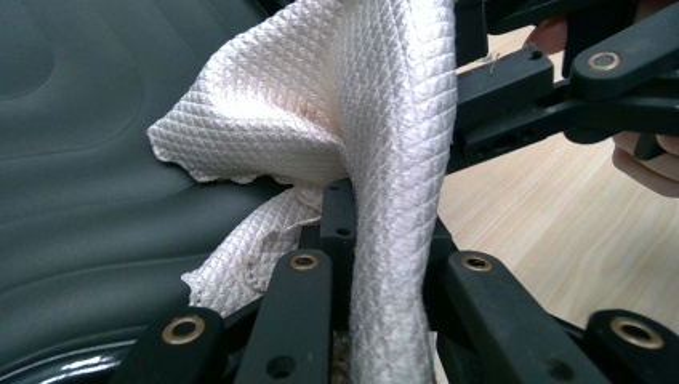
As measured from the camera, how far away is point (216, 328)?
0.059m

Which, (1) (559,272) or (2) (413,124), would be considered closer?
(2) (413,124)

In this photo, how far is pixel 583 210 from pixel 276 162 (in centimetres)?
24.9

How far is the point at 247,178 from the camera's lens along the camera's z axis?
0.175m

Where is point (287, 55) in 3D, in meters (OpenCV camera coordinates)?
(-0.019, -0.051, 0.129)

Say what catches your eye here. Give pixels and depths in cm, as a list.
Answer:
- white cloth (385, 160): 7.8 cm

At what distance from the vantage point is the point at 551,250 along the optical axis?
0.245 metres

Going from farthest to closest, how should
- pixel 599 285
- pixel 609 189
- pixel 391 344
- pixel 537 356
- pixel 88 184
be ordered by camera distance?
pixel 609 189, pixel 599 285, pixel 88 184, pixel 391 344, pixel 537 356

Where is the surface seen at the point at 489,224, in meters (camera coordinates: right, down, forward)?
(0.111, 0.024, 0.256)

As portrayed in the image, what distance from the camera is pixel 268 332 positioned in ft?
0.180

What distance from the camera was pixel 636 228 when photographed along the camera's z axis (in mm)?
262

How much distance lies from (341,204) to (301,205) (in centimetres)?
6.6

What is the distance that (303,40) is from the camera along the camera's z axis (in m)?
0.122

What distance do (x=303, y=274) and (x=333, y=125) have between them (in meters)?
0.067

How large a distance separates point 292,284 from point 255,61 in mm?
101

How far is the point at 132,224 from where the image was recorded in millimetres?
165

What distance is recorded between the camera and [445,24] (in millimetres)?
78

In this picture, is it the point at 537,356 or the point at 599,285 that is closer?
the point at 537,356
